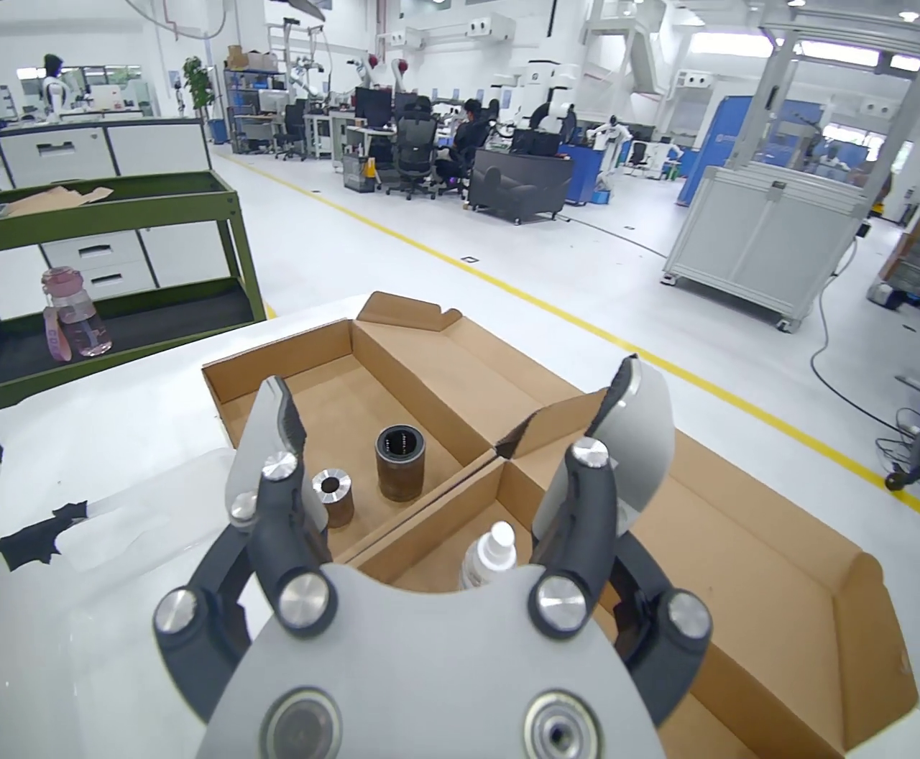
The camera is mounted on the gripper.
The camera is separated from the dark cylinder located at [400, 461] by 13.3 inches.
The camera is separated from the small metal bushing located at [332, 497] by 12.8 inches.
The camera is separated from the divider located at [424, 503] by 12.2 inches.
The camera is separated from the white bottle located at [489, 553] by 8.9 inches.
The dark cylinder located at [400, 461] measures 1.9 inches across.
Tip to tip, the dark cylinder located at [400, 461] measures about 3.3 inches.
